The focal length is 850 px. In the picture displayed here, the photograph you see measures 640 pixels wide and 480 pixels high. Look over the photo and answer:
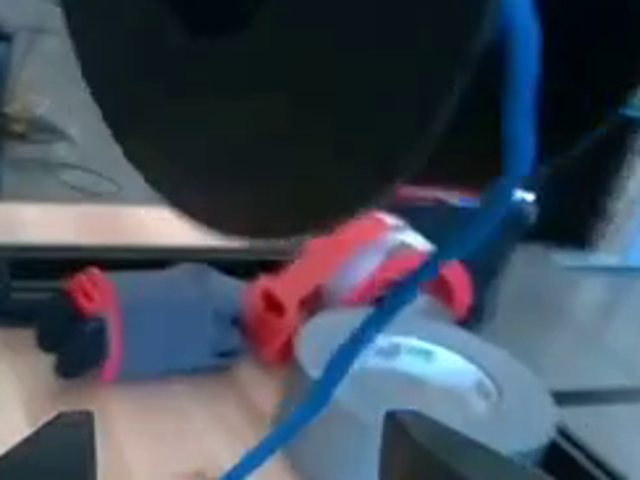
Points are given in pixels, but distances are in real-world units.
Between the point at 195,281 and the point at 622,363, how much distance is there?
2.457 meters

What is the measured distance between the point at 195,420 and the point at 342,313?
4.15 inches

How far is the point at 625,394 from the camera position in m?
2.521

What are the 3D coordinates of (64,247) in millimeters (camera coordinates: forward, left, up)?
(545, 170, -5)

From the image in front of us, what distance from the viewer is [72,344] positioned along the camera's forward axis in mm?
427

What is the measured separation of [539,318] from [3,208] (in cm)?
244.5

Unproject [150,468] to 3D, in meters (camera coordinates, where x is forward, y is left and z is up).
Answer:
(0.394, 0.081, -0.110)

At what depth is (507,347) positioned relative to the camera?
2621 mm

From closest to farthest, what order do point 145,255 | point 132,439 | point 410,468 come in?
point 410,468 → point 132,439 → point 145,255

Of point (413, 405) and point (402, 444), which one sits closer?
point (402, 444)

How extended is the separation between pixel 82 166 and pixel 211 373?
2.784 metres

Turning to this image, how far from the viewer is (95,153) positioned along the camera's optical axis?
10.705 feet

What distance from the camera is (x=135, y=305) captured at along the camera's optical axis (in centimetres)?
44.1

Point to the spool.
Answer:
(379, 22)

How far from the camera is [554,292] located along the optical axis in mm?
3112

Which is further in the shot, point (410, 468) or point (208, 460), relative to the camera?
point (208, 460)

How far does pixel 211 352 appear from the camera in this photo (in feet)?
1.563

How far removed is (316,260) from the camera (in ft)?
1.719
